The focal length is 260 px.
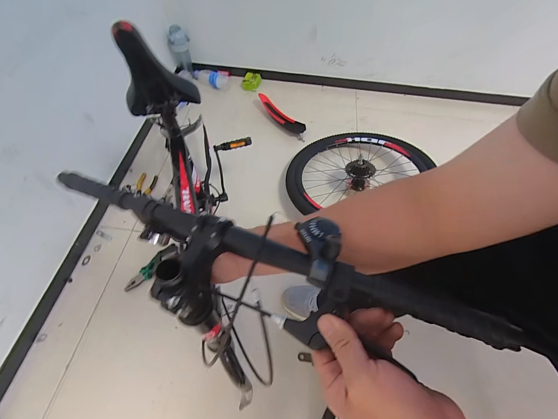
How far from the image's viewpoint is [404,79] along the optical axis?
4.097ft

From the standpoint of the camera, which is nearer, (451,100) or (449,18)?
(449,18)

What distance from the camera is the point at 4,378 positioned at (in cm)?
65.8

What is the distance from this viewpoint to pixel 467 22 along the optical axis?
108.4 centimetres

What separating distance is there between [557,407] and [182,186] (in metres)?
1.060

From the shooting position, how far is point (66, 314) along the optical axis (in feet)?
2.461

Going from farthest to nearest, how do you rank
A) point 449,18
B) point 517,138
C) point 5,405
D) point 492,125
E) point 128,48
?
point 492,125 → point 449,18 → point 5,405 → point 128,48 → point 517,138

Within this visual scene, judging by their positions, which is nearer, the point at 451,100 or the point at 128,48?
the point at 128,48

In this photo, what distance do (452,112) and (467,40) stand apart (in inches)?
12.12

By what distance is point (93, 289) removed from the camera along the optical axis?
796 mm

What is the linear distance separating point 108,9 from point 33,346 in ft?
4.036

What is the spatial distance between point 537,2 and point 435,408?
1.590 meters

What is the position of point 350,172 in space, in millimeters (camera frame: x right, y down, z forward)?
(255, -133, 919)

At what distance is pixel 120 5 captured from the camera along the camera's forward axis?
1041mm

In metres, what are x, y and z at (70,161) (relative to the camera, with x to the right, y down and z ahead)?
(-0.602, -0.139, 0.743)

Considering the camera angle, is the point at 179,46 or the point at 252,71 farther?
the point at 252,71

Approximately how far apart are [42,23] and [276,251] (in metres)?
1.462

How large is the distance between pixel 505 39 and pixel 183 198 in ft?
5.149

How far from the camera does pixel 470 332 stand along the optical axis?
8.89 inches

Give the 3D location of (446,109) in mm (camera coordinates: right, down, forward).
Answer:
(795, -473, 1226)

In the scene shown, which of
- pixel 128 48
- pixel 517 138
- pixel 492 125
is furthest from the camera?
pixel 492 125

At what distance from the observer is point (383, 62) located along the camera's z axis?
1215 mm

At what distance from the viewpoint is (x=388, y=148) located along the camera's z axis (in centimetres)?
106.3
